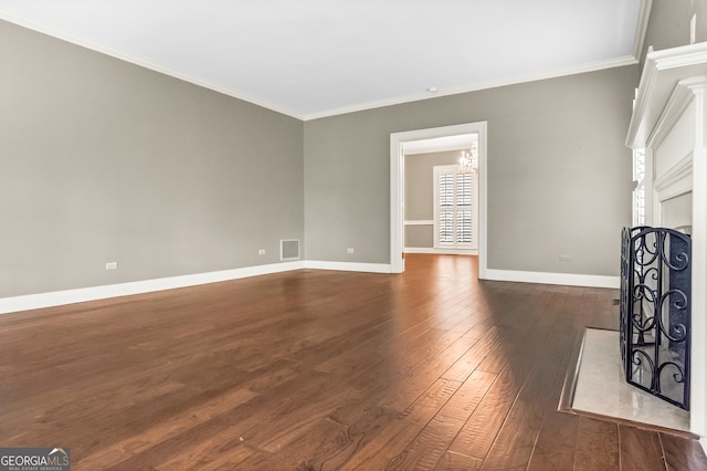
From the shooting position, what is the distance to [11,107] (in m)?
3.69

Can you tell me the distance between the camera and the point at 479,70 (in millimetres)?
5117

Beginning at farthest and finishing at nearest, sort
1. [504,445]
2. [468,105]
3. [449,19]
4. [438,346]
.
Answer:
[468,105], [449,19], [438,346], [504,445]

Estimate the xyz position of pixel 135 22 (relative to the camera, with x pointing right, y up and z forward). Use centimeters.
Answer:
(-220, 214, 390)

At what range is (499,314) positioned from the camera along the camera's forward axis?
11.3 feet

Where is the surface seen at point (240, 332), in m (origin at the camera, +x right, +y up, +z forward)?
(-0.85, -0.73, 2.91)

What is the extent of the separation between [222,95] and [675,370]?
19.4 feet

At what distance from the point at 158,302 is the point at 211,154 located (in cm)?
239

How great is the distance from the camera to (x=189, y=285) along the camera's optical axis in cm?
523

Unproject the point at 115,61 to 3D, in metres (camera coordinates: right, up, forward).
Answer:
(-2.76, 2.01, 4.48)

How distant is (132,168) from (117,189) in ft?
1.02

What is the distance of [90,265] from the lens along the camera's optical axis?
13.9 ft

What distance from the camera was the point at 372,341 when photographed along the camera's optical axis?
2.64 metres

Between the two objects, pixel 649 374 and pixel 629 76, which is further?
pixel 629 76

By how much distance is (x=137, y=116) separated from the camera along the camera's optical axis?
15.4ft

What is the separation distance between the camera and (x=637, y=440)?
141 cm

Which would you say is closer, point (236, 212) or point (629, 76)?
point (629, 76)

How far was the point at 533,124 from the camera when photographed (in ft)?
17.4

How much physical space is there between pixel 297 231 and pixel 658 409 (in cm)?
605

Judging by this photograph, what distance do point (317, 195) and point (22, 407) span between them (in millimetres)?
5752

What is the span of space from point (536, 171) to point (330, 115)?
3.62m

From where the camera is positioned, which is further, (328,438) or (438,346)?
(438,346)

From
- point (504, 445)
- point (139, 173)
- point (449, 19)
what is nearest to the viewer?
point (504, 445)
